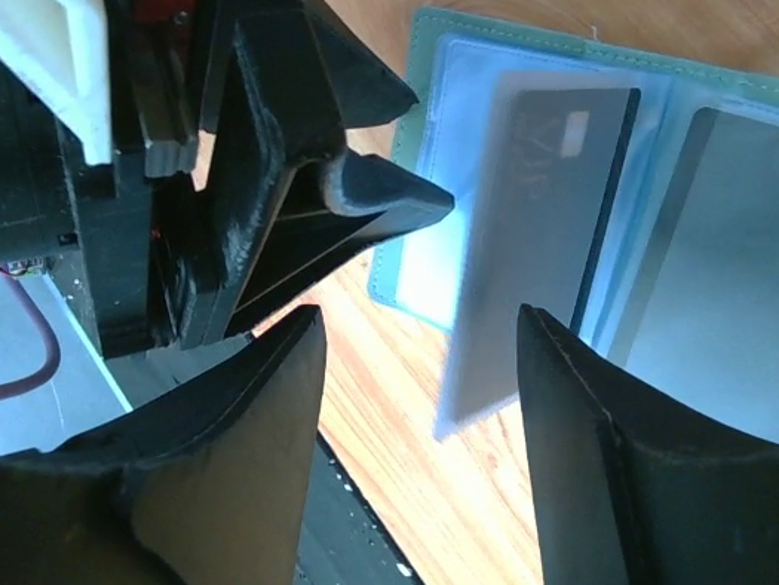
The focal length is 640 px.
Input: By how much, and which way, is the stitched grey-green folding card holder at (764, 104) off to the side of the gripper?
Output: right 89 mm
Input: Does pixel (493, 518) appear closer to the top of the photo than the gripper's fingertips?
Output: no
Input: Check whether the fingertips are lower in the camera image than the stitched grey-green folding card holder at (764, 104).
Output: yes
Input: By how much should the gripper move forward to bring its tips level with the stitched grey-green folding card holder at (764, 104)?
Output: 42 mm
